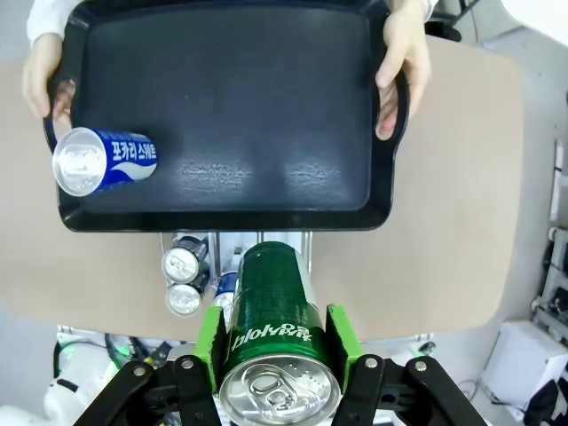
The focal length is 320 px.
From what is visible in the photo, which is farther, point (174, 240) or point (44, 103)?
point (174, 240)

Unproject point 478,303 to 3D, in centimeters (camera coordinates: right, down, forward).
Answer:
(43.2, 18.2, 61.5)

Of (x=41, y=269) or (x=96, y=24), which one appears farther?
(x=41, y=269)

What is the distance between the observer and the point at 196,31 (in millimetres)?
319

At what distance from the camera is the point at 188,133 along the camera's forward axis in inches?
13.62

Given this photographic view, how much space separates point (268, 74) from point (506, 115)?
0.512 meters

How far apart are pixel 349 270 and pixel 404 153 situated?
0.762 feet

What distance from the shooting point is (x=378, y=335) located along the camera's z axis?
2.007 ft

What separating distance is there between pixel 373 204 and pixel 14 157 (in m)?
0.682

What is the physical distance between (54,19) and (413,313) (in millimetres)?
764

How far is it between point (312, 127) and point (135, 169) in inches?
7.73

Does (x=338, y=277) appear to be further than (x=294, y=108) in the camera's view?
Yes

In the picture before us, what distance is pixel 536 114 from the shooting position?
1403 mm

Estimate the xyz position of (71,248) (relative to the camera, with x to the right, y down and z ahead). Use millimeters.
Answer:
(-419, 52, 538)

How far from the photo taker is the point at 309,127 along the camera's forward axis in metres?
0.353

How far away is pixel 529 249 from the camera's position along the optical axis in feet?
5.179

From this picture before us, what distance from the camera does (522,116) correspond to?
531 mm

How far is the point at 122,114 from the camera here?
1.098ft

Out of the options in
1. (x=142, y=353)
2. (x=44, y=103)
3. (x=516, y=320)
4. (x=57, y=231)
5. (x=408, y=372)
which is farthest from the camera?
(x=516, y=320)

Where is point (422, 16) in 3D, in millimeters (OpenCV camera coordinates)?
(151, -224, 281)

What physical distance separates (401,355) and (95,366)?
2.614ft

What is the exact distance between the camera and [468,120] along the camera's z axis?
1.729ft

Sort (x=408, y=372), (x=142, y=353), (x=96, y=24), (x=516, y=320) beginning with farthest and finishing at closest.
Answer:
(x=516, y=320) → (x=142, y=353) → (x=96, y=24) → (x=408, y=372)
